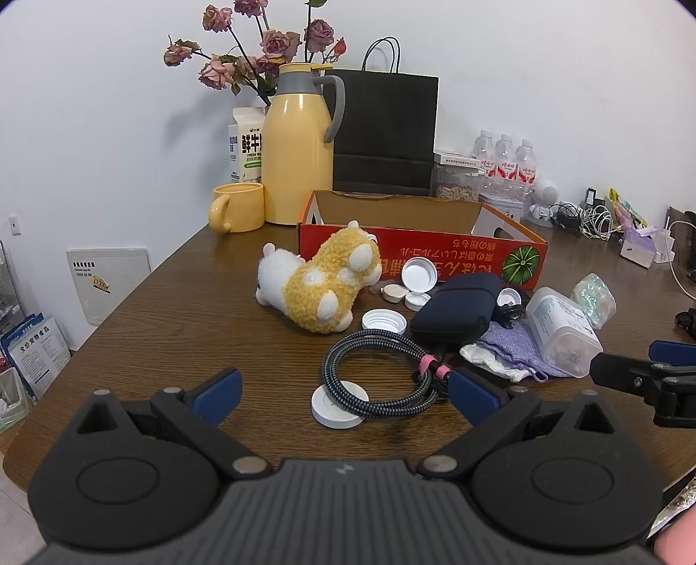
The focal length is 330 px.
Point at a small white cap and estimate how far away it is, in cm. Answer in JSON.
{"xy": [380, 318], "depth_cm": 30.7}
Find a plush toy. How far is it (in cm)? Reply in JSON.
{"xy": [315, 293], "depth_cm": 27.5}
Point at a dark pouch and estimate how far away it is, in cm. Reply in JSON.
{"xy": [457, 314], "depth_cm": 27.4}
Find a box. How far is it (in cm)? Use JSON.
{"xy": [460, 236], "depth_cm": 36.7}
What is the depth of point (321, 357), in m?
0.277
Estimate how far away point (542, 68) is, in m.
0.625
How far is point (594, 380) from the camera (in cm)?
14.5
